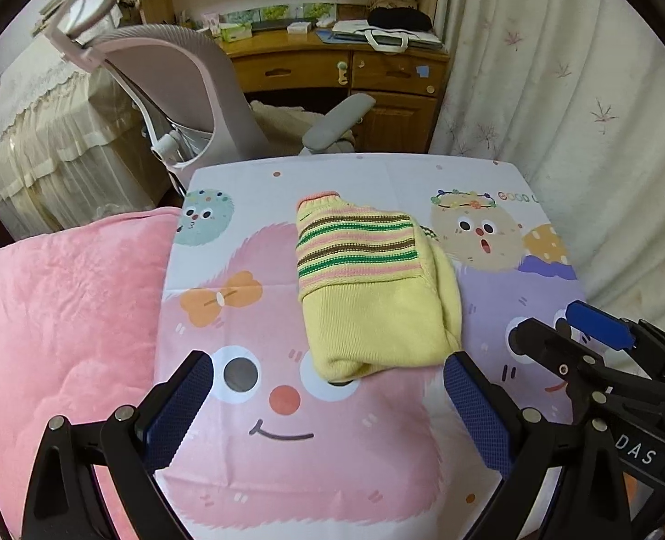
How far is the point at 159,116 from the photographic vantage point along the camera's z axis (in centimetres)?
55.2

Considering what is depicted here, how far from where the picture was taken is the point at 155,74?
337 mm

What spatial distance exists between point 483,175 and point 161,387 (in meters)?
0.58

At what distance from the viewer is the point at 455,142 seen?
0.89 metres

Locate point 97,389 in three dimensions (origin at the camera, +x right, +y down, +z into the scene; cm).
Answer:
(-46.0, 23.3, 37.1)

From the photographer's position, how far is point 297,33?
79.2 cm

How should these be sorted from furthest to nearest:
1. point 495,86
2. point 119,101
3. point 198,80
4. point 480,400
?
point 119,101 > point 495,86 > point 198,80 > point 480,400

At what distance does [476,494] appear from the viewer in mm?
219

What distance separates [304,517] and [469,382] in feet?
0.88

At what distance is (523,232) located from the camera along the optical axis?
1.344 ft

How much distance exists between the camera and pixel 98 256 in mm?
507

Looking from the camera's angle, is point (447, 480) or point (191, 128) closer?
point (447, 480)

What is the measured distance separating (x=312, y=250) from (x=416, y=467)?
0.27m

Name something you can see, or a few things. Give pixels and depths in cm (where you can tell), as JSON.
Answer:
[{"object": "pink blanket", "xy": [52, 322]}, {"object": "pale curtain", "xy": [579, 125]}, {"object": "wooden desk", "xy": [350, 69], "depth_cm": 79.3}, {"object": "cartoon-print sheet", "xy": [281, 446], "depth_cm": 25.7}, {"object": "yellow knitted sweater", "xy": [373, 294], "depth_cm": 27.3}, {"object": "grey office chair", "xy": [180, 83], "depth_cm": 34.2}]

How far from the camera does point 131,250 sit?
509mm

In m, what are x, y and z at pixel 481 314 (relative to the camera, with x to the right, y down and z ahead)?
(0.199, 0.058, 0.336)

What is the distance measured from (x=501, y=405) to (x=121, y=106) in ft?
4.57

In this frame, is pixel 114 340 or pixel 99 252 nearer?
pixel 114 340
